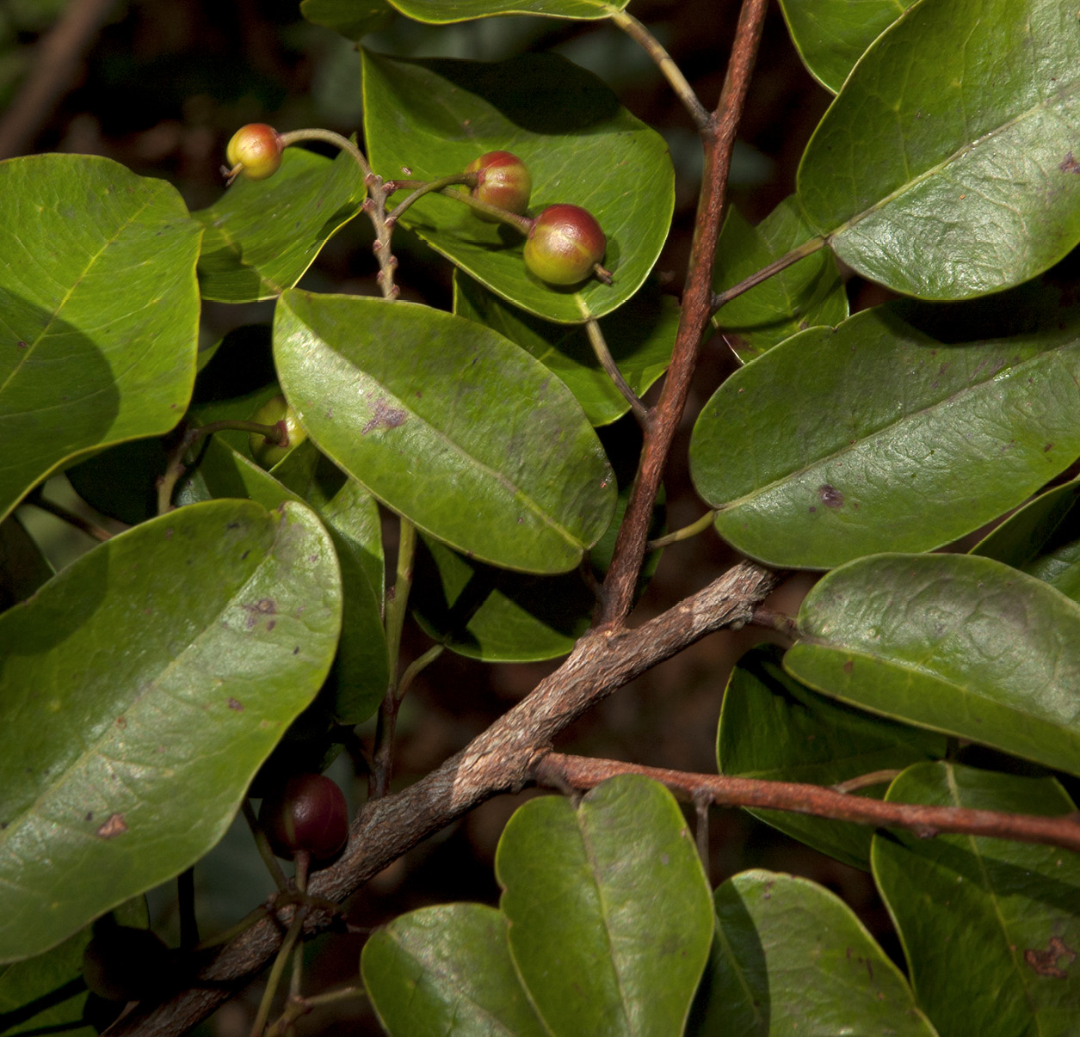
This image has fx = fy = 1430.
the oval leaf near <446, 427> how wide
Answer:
21 mm
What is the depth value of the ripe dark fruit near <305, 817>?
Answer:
154 mm
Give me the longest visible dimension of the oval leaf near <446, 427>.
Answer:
40 mm
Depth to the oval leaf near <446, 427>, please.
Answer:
148 mm
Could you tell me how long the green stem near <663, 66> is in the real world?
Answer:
15 mm
